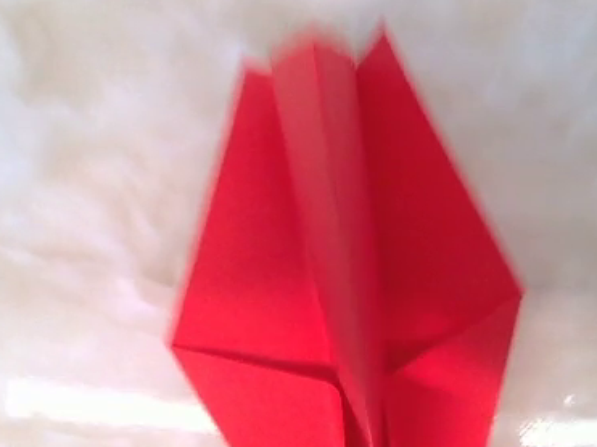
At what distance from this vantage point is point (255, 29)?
0.716 feet

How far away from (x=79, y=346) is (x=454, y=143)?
13.5 centimetres

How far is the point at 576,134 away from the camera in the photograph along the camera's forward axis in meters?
0.199

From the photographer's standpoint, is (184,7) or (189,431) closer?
(189,431)

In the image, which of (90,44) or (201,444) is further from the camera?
(90,44)

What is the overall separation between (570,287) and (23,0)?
0.209 m

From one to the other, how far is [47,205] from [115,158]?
2.7cm

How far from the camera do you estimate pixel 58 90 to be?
0.222m

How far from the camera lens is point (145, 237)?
0.207 metres

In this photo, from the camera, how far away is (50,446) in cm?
19.7

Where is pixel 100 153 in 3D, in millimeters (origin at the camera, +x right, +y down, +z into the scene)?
(-65, -23, 215)

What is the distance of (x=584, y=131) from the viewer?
0.651 ft

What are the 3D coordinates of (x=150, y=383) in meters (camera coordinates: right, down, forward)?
(-0.046, 0.050, 0.197)

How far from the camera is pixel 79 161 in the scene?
0.215m

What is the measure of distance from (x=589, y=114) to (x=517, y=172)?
0.031 metres

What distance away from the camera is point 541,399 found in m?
0.183
